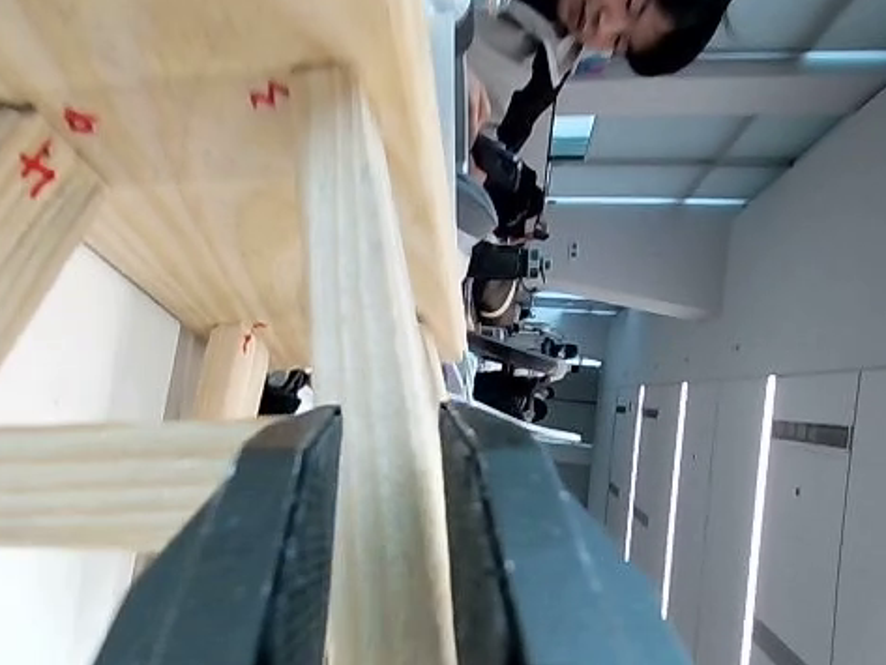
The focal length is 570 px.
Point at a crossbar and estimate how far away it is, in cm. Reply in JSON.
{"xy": [34, 484], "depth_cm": 14.4}
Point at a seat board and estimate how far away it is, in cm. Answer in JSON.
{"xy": [150, 14], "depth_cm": 14.8}
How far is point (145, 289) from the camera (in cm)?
31.1
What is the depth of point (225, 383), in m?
0.35
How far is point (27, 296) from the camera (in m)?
0.19
